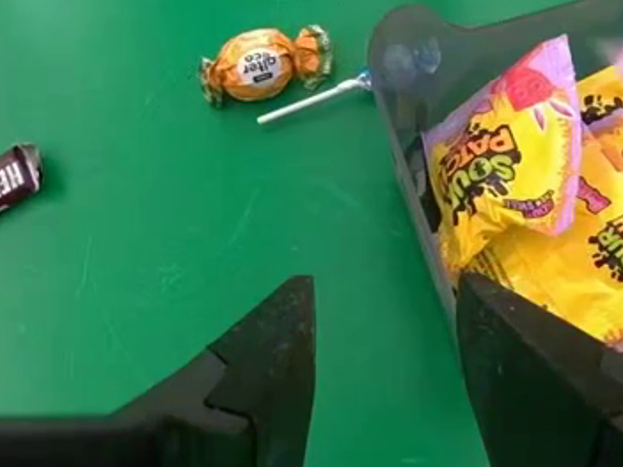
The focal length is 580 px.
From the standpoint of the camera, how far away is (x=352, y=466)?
22.2 centimetres

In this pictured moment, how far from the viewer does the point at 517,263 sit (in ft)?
0.66

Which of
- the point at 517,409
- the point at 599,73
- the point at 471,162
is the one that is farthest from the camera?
the point at 599,73

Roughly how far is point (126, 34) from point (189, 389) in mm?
286

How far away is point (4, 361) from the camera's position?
0.26 metres

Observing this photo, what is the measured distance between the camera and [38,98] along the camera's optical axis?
30.2cm

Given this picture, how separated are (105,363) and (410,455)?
0.433 feet

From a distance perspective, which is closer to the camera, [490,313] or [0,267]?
[490,313]

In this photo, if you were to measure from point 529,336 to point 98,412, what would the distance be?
0.689 ft

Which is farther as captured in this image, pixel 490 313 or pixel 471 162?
pixel 471 162

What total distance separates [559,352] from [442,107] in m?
0.18

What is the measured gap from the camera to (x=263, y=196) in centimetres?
26.5

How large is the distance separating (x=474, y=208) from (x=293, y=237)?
0.09 metres

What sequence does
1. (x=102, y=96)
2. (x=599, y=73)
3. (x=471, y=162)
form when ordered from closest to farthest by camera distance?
1. (x=471, y=162)
2. (x=599, y=73)
3. (x=102, y=96)

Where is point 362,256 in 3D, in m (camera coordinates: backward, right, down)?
(-0.249, 0.022, 0.010)

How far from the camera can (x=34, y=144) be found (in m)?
0.29

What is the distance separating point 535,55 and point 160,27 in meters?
0.20

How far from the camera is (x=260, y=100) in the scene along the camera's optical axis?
280 mm

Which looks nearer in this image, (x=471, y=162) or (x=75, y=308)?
(x=471, y=162)

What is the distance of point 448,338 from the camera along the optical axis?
0.23 meters

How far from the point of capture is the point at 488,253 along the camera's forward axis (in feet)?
0.68

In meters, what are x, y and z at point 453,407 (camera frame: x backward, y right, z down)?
(-0.224, 0.055, 0.067)

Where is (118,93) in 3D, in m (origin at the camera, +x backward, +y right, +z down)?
(-0.297, -0.099, -0.072)
